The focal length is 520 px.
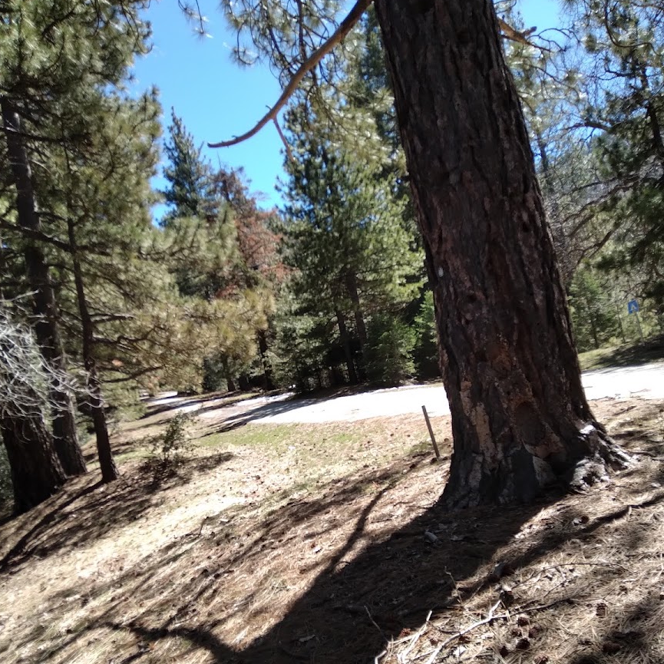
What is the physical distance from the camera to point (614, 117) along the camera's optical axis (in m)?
8.81

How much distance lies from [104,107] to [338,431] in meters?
7.00

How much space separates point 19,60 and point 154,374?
224 inches

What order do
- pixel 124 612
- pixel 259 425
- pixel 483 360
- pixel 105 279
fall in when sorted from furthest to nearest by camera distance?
pixel 259 425, pixel 105 279, pixel 124 612, pixel 483 360

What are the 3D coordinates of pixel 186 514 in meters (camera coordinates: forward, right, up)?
(7.05, -1.97, -2.48)

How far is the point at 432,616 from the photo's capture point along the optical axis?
2.19 metres

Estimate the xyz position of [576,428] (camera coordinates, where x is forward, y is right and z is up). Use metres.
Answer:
(3.10, 1.46, -0.58)

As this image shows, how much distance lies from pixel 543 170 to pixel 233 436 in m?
9.71

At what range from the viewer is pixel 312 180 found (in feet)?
67.4

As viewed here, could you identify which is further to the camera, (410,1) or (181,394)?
(181,394)

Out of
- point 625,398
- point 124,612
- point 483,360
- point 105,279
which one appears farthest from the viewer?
point 105,279

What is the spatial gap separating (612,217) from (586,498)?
939 centimetres

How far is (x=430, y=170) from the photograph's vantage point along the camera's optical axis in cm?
324

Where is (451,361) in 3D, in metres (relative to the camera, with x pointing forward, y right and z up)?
(3.27, 0.76, -0.19)

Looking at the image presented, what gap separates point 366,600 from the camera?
254cm

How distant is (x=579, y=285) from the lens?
2292cm

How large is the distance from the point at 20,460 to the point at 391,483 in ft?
26.5

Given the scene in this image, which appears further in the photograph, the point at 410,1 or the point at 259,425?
the point at 259,425

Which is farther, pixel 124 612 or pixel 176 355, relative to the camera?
pixel 176 355

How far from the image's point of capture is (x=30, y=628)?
4.83 metres

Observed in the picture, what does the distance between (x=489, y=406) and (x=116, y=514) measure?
7105 millimetres

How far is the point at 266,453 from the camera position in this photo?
10.1 m

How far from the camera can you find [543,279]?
310cm
